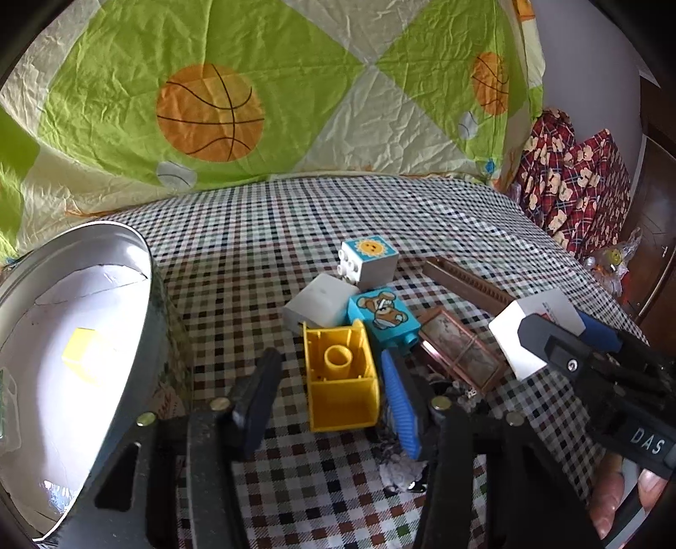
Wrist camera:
Question: If you measured straight from the copper-framed box at [461, 353] to the white sun brick at [370, 260] with a ruler, what would you get?
(1) 5.5 centimeters (2) 9.7 centimeters
Answer: 2

Question: If you measured straight from the round metal tin at [144, 270] to the pale grey block at [321, 302] with a ruler, what would you get?
(1) 9.5 centimeters (2) 15.9 centimeters
Answer: 2

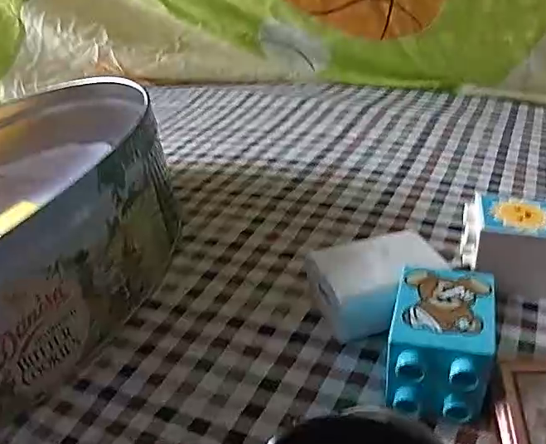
Question: If you measured straight from the tin at [21, 319] to the sun brick at [522, 245] with a ruler, what would you get?
(1) 18.9 centimeters (2) 27.6 centimeters
Answer: 1

Question: If you measured straight from the blue bear brick at [443, 344] to the white block at [369, 278] with a ruler, what would you get?
(1) 4.9 centimeters (2) 3.1 centimeters
Answer: 1

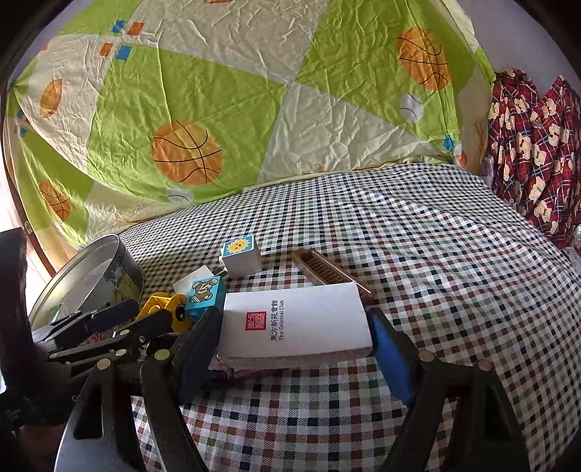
Question: If you measured straight from the white printed box at [294, 323] to the spot at [379, 111] with a ruler, what would you get?
(1) 29.6 centimeters (2) 44.7 centimeters (3) 67.4 centimeters (4) 101.8 centimeters
Answer: 2

Question: If you measured straight from the basketball-print quilt at [189, 153] to the brown comb at [323, 269] with a ruler, what would you get?
(1) 18.3 centimeters (2) 37.3 centimeters
Answer: 2

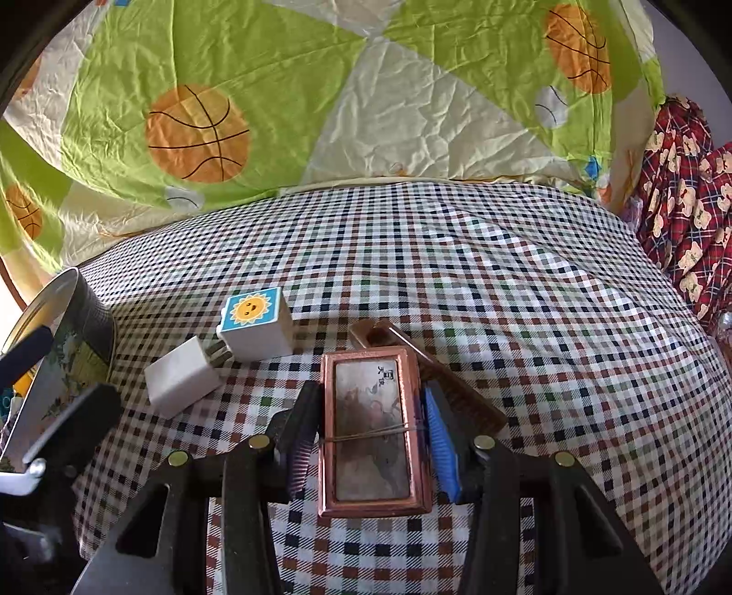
Question: If you measured straight from the checked tablecloth at [457, 256] to the copper-framed box at [373, 430] with a ruler, what would you get?
(1) 11.1 centimeters (2) 6.9 centimeters (3) 17.9 centimeters (4) 4.3 centimeters
Answer: 3

Question: If you measured straight from the spot at [185, 271] to the spot at [484, 254] with a ruler, what would you get?
(1) 30.2 centimeters (2) 14.6 centimeters (3) 7.1 centimeters
Answer: 1

